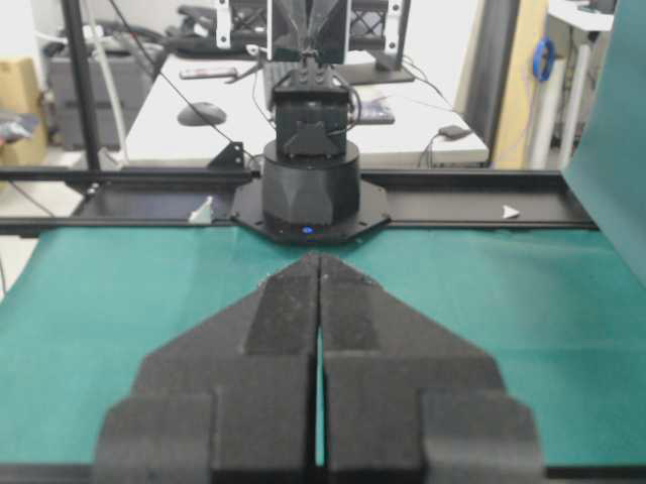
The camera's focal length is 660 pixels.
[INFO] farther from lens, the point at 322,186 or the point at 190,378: the point at 322,186
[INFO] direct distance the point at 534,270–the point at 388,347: 685 mm
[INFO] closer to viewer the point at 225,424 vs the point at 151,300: the point at 225,424
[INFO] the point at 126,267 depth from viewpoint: 731 mm
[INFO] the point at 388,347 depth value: 99 mm
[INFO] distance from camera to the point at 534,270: 743 mm
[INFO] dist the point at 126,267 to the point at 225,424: 683 mm
